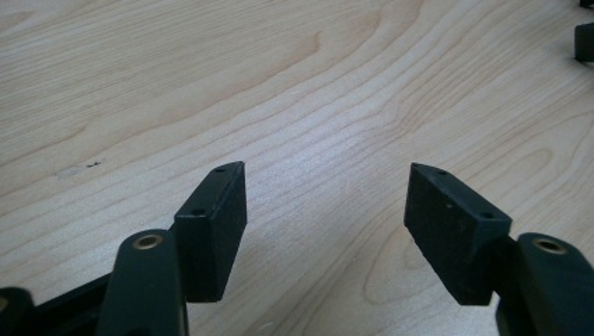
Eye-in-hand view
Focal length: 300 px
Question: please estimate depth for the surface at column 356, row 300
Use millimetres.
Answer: Estimated at 111 millimetres.

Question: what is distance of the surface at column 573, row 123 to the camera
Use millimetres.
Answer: 163 millimetres from the camera.

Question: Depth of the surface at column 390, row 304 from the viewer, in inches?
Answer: Approximately 4.4 inches.

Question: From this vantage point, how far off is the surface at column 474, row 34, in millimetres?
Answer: Its depth is about 194 millimetres.

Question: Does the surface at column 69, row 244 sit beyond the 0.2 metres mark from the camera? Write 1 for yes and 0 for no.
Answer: 0

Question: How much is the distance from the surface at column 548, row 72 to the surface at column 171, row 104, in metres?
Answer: About 0.218 metres.

